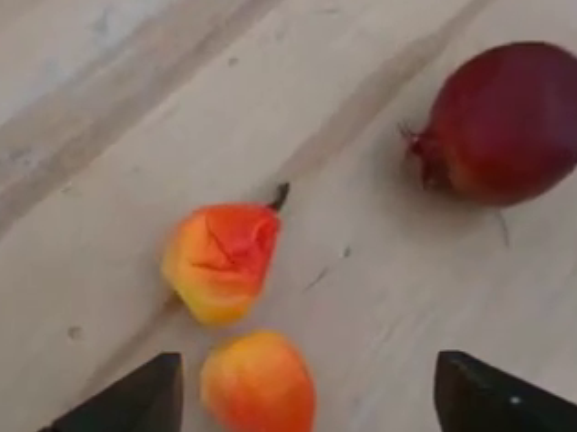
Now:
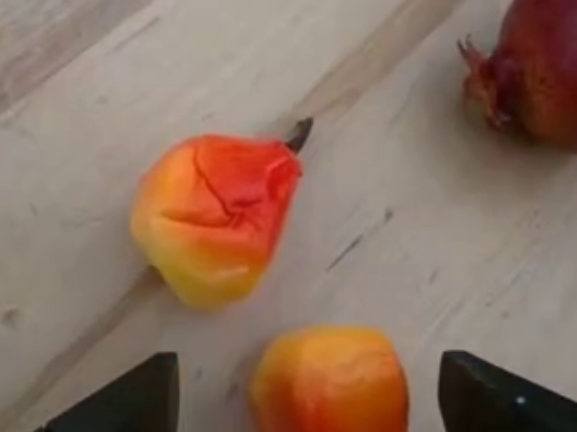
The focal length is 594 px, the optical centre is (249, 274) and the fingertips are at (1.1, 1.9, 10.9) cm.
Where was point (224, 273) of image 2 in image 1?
[227, 302]
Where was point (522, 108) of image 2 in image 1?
[446, 175]
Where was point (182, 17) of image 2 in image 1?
[192, 107]
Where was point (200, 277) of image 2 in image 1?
[211, 305]
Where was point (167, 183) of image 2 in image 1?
[188, 241]
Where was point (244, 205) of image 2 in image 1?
[241, 255]
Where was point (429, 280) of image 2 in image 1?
[380, 299]
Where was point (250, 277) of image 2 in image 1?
[245, 304]
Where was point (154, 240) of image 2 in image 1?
[179, 279]
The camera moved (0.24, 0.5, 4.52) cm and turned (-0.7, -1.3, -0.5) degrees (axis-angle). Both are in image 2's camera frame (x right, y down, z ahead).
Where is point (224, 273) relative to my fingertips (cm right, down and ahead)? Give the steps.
In image 1: (227, 302)
Lens distortion: small
Without the rotation = (227, 302) rotated by (0.7, 1.3, 0.5) degrees = (240, 295)
Shift in y = 295 − 273 = 22 px
Pixels from centre = 295 − 274 = 21 px
Depth = (focal length × move down − pixels from centre × move ahead) ÷ shift = (594 × 0.5 − 21 × 4.52) ÷ 22 = (297 − 94.92) ÷ 22 = 202.08 ÷ 22 = 9.2 cm
Right of the camera = (x − centre x) × depth ÷ focal length = (224 − 249) × 9.2 ÷ 594 = -0.4 cm
Down from the camera = (y − centre y) × depth ÷ focal length = (273 − 274) × 9.2 ÷ 594 = 0.0 cm
From the fingertips = (right, down, depth) − fingertips = (-0.4, 0.0, 9.2) − (1.1, 1.9, 10.9) = (-1.5, -1.9, -1.7) cm
Between the fingers? no
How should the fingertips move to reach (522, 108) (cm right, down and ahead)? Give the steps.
In image 1: (446, 175)
Lens distortion: small
Without the rotation = (446, 175) rotated by (0.7, 1.3, 0.5) degrees = (462, 169)
Shift in y = 169 − 108 = 61 px
Pixels from centre = 169 − 274 = -105 px
Depth = (focal length × move down − pixels from centre × move ahead) ÷ shift = (594 × 0.5 − (-105) × 4.52) ÷ 61 = (297 − (-474.6)) ÷ 61 = 771.6 ÷ 61 = 12.6 cm
Right of the camera = (x − centre x) × depth ÷ focal length = (522 − 249) × 12.6 ÷ 594 = 5.8 cm
Down from the camera = (y − centre y) × depth ÷ focal length = (108 − 274) × 12.6 ÷ 594 = -3.5 cm
From the fingertips = (right, down, depth) − fingertips = (5.8, -3.5, 12.6) − (1.1, 1.9, 10.9) = (4.7, -5.4, 1.7) cm
Between the fingers? no
